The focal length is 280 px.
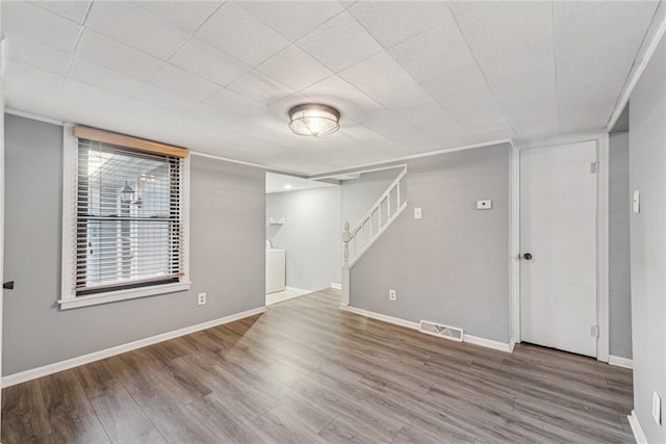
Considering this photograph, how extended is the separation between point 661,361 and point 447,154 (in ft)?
8.10

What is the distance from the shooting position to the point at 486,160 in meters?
3.08

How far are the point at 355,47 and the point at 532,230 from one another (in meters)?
2.78

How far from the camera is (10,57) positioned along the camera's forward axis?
1.51m

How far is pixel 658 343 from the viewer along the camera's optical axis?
1.38 m

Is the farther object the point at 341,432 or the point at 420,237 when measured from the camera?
the point at 420,237

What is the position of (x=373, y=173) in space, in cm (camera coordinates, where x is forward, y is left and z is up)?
(529, -75, 92)

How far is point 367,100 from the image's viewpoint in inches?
79.5

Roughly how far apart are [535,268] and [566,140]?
1349 mm

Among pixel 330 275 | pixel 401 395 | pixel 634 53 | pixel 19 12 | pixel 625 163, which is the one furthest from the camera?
pixel 330 275

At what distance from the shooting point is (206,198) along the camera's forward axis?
354 cm

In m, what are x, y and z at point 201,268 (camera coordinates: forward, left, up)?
(3.49, 1.63, -0.58)

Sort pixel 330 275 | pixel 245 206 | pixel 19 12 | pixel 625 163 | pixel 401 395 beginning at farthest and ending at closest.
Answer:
pixel 330 275 > pixel 245 206 > pixel 625 163 > pixel 401 395 > pixel 19 12

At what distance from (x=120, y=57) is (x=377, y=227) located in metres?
4.15

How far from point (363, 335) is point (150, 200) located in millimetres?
2867

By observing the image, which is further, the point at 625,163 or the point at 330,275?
the point at 330,275

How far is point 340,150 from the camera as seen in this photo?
132 inches

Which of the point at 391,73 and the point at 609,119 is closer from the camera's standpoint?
the point at 391,73

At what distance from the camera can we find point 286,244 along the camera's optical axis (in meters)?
6.79

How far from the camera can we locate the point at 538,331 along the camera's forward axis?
9.96 ft

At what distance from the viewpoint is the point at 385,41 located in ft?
4.54

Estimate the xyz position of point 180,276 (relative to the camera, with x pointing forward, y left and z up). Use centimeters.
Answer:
(329, 178, -63)

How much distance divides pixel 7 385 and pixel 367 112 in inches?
141
